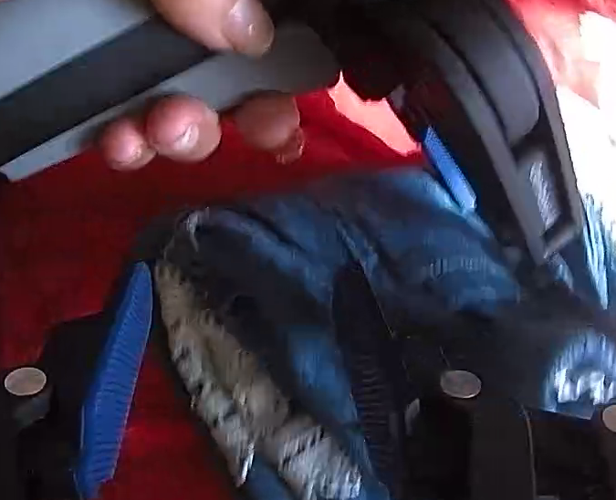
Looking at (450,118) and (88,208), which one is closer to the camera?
(450,118)

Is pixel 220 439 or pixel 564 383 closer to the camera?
pixel 564 383

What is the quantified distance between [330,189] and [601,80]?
0.904 feet

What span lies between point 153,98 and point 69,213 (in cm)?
9.7

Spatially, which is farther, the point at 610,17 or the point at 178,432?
the point at 610,17

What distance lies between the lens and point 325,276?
0.16 m

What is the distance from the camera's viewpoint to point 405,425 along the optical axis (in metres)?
0.08

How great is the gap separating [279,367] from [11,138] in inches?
3.47

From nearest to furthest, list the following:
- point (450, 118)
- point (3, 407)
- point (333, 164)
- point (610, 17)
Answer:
point (3, 407), point (450, 118), point (333, 164), point (610, 17)

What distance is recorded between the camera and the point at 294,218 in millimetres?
171

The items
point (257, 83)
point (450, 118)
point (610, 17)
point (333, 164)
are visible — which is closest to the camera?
point (450, 118)

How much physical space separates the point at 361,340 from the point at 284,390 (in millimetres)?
56

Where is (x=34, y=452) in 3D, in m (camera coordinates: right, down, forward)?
(-0.038, 0.031, 0.070)

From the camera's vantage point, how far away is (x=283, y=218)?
0.17 meters

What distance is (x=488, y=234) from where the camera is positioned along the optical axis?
179mm

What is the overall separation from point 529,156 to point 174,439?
0.418 feet

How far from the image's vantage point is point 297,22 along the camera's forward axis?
0.352 feet

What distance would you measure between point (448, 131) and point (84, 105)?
72 mm

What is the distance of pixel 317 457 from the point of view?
141 millimetres

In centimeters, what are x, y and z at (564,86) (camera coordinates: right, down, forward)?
(17.2, -9.9, 33.1)

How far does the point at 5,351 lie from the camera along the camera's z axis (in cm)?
17.8

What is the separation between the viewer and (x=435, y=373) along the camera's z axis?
0.09 m

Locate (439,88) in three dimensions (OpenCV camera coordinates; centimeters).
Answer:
(2.2, -2.6, 8.9)
